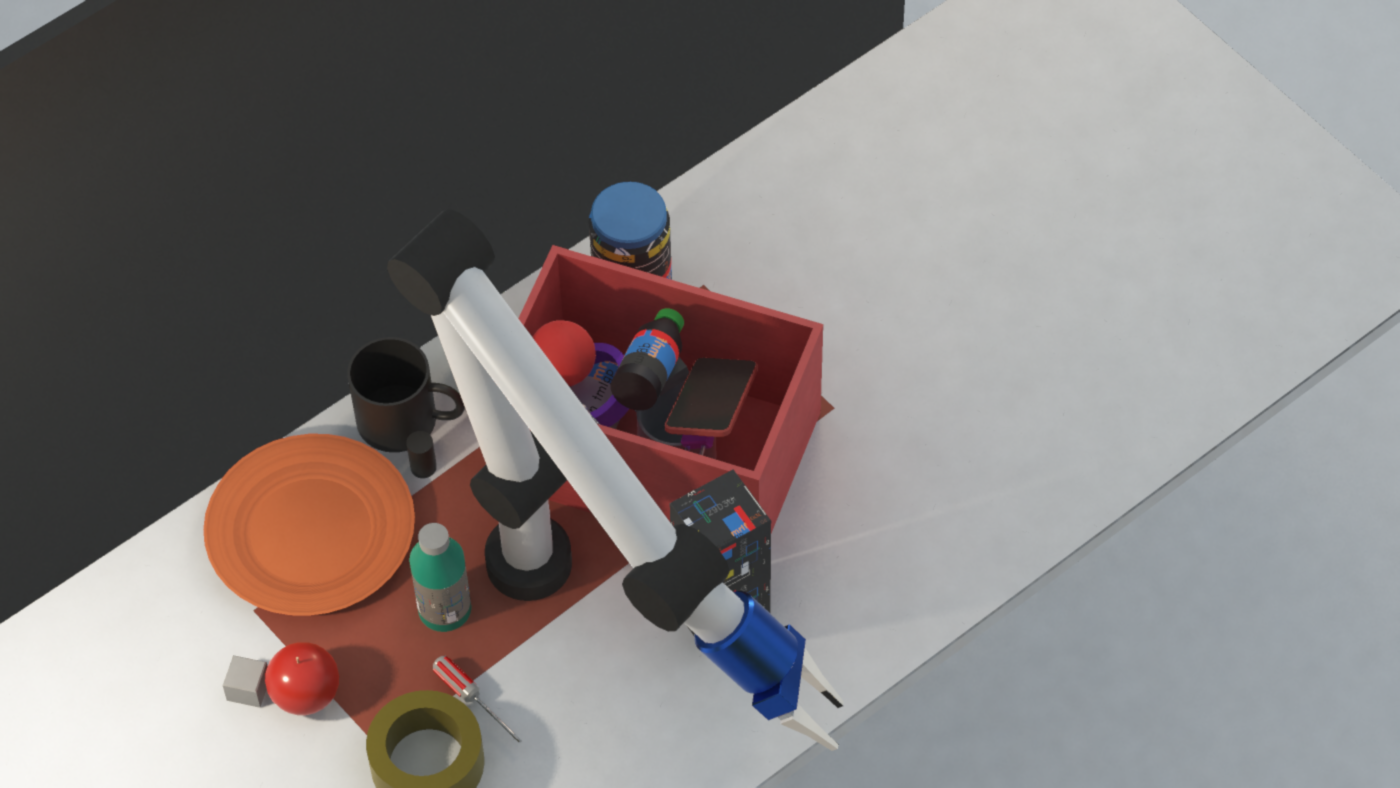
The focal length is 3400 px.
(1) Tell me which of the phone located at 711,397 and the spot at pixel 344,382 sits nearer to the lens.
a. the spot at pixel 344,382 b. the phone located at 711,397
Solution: b
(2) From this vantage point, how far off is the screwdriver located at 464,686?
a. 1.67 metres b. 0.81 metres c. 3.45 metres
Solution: c
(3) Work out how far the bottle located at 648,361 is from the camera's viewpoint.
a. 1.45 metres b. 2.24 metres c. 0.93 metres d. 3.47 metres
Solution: d
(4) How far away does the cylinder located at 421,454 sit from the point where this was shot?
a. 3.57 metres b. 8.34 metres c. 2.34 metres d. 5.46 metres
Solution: a
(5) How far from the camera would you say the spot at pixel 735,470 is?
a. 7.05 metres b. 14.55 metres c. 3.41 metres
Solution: c
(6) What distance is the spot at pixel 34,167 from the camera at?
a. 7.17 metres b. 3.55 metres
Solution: b
